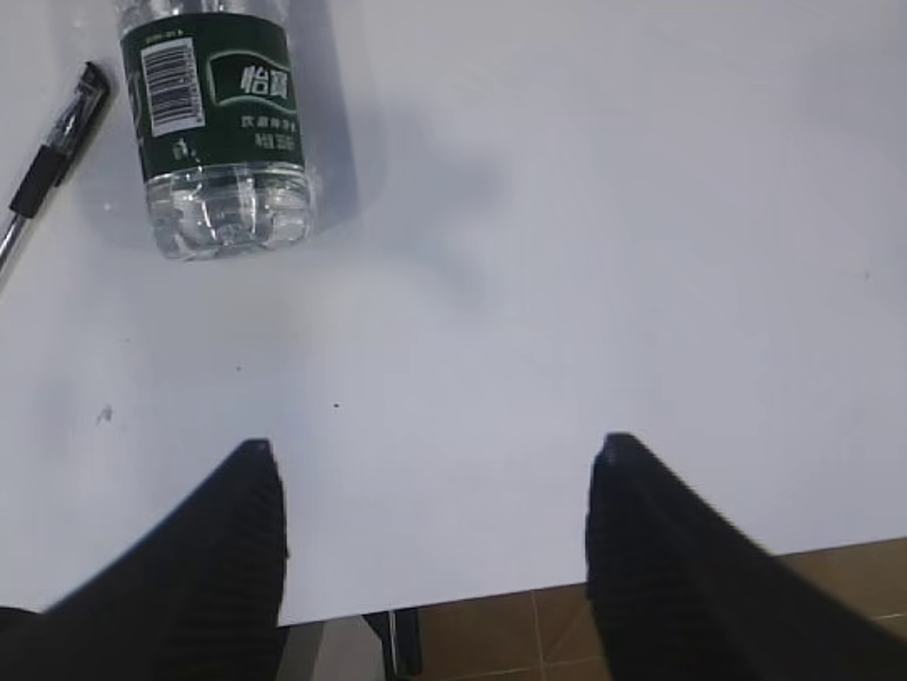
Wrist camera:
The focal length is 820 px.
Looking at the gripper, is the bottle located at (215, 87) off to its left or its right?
Left.
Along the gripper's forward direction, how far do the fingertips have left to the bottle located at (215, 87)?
Approx. 19.5 centimetres.
